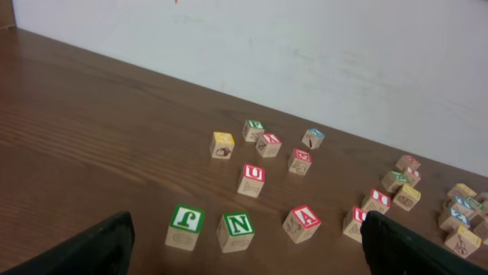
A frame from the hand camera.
* **closer to TCP (the yellow-faced cube at (223, 143)/the block at (187, 221)):** The block.
